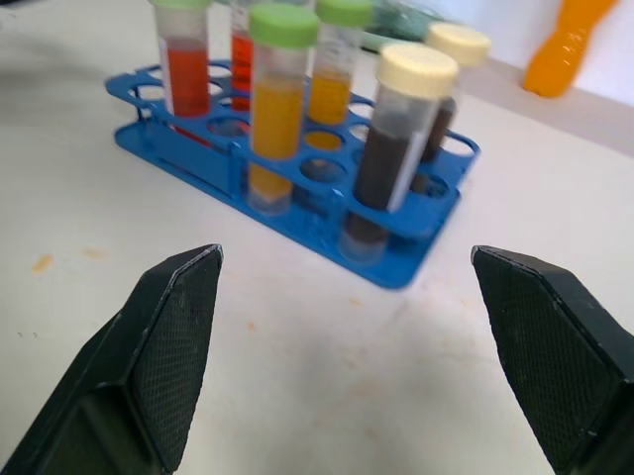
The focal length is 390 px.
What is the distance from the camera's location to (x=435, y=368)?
19.0cm

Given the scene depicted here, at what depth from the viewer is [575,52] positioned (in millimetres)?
487

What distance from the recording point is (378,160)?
0.187 metres

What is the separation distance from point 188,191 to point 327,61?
0.124 m

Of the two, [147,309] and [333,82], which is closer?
[147,309]

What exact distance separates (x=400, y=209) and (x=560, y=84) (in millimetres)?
455

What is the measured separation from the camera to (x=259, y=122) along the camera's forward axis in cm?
21.2

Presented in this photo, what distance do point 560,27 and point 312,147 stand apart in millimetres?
448

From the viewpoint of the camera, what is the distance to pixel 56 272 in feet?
0.661

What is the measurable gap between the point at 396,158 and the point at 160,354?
14.6cm

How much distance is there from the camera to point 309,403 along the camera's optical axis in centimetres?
17.1

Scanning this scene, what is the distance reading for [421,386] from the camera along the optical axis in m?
0.182

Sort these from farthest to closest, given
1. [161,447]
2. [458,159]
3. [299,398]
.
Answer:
1. [458,159]
2. [299,398]
3. [161,447]

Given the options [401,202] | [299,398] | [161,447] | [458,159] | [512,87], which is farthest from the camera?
[512,87]

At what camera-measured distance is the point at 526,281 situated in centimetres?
7.7

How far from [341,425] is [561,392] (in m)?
0.116

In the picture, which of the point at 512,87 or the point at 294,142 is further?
the point at 512,87

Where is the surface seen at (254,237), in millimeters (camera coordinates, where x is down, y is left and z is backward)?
(1, 37, -242)

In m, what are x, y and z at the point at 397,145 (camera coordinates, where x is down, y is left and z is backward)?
(-0.042, -0.038, -0.178)

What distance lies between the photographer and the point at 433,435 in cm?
16.4

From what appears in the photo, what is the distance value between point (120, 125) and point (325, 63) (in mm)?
179

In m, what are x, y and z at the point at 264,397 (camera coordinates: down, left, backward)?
(0.070, 0.022, -0.170)

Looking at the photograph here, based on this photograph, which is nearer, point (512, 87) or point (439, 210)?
point (439, 210)
